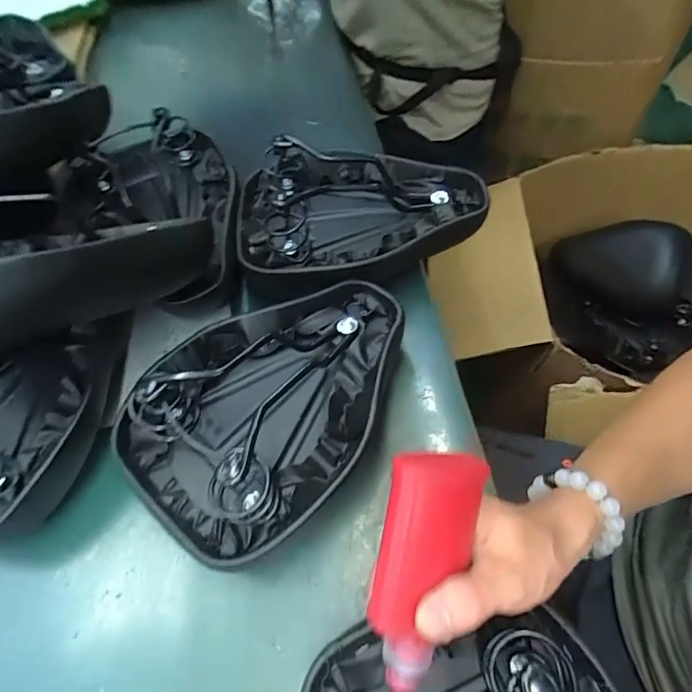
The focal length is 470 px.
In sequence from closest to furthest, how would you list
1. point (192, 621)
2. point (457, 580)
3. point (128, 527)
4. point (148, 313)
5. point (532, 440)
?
point (457, 580), point (192, 621), point (128, 527), point (148, 313), point (532, 440)

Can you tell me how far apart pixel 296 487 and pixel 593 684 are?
0.220 metres

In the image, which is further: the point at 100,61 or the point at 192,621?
the point at 100,61

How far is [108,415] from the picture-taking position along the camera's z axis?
1.565 ft

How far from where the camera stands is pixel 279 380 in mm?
418

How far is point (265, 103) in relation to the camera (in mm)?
979

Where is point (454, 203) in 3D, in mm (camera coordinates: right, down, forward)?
(117, -154, 508)

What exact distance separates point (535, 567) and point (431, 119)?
74.1 centimetres

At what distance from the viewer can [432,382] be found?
45.7 cm

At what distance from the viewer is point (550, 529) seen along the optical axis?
0.907 feet

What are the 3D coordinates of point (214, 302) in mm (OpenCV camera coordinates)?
(-141, -46, 503)

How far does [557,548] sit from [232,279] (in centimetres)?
37.1

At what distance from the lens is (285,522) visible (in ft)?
1.149

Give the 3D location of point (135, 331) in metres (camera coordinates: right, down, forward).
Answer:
(-0.218, -0.015, 0.486)

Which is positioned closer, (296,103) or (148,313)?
(148,313)

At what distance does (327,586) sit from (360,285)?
0.862 ft

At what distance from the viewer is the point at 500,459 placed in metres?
0.635

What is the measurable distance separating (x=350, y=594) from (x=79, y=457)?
27.9 centimetres

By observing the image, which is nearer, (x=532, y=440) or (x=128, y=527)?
(x=128, y=527)

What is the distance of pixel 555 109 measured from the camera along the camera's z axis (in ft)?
3.989

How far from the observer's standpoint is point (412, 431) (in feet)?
1.402

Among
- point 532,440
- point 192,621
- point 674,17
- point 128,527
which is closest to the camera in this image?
point 192,621

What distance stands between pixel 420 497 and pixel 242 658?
22.8 cm
